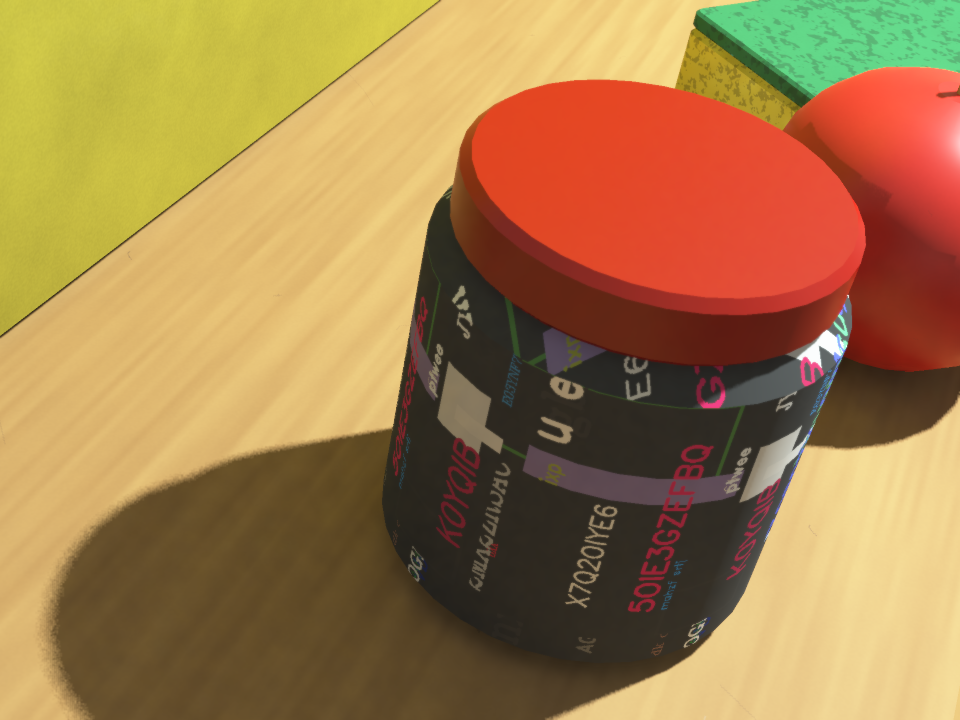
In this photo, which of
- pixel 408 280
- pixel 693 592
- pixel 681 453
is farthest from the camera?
pixel 408 280

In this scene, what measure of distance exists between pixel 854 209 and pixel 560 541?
8.4cm

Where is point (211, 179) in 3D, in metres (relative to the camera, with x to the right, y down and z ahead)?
(-0.077, -0.052, 0.419)

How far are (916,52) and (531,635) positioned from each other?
0.28m

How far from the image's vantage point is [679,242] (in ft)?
0.84

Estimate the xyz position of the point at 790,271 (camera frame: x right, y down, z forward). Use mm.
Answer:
(54, -15, 256)

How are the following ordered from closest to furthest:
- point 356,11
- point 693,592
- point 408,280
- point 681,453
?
point 681,453 < point 693,592 < point 408,280 < point 356,11

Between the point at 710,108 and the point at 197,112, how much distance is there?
15.7 centimetres

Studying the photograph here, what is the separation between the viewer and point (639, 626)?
29.1 centimetres

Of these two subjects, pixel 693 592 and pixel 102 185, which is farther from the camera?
pixel 102 185

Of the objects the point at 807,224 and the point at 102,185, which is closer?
the point at 807,224

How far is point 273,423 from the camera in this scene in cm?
34.4

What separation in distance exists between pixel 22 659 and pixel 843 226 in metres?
0.18

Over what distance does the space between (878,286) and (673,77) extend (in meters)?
0.18

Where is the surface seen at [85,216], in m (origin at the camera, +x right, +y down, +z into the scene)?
(-0.098, -0.036, 0.362)

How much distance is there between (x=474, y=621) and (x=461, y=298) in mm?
72

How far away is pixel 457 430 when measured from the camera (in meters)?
0.28

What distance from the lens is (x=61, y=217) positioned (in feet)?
1.16

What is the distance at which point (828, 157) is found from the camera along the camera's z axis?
0.36 meters

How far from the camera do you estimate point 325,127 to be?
1.483 ft

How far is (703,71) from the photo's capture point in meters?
0.48

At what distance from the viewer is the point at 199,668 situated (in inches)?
11.28

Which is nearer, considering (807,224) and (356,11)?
(807,224)
